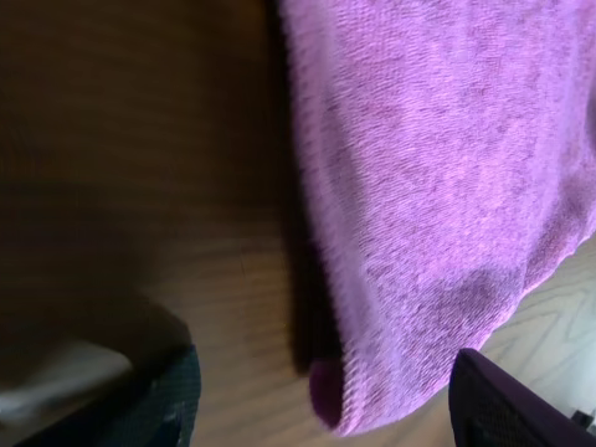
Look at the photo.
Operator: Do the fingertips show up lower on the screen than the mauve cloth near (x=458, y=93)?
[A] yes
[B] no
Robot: A
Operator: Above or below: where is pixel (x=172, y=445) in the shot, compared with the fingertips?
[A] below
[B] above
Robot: A
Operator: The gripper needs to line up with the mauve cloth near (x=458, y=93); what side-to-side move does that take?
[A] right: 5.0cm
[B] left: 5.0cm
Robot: A
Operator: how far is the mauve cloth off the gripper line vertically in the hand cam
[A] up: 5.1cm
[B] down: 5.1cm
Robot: A
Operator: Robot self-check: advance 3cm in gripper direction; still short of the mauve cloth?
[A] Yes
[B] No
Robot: A
